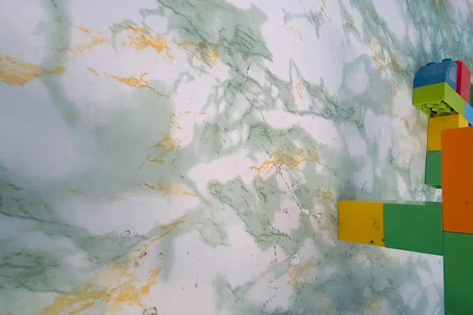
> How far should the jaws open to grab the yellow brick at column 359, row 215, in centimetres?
3.3 centimetres
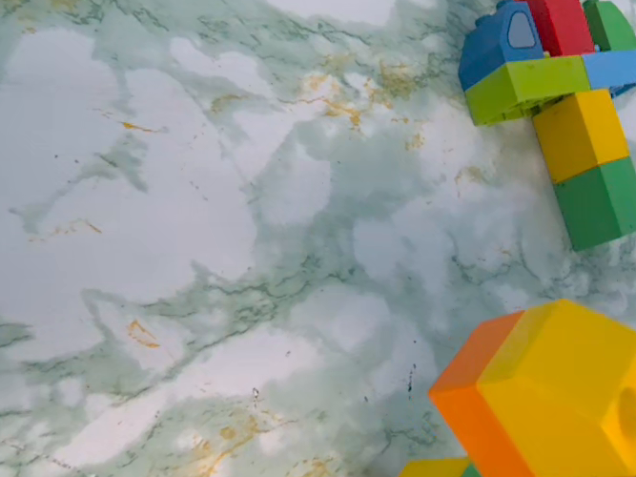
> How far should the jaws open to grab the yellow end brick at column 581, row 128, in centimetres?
4.3 centimetres
